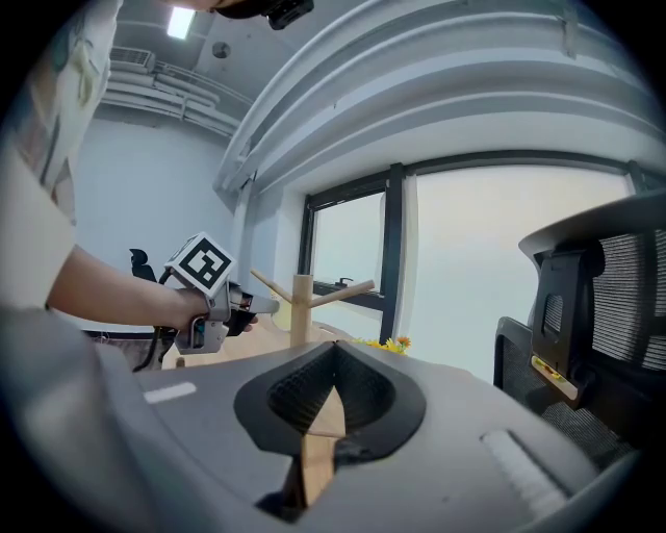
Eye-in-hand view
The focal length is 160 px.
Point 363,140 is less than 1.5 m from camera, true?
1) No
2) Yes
2
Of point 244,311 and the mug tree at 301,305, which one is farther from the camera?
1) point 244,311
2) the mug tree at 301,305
1
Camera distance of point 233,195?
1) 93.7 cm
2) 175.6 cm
2
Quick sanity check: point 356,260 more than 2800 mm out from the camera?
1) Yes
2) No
2
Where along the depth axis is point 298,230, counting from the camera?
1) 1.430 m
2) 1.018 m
1
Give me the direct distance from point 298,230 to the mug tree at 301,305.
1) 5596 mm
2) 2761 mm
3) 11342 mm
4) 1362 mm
4
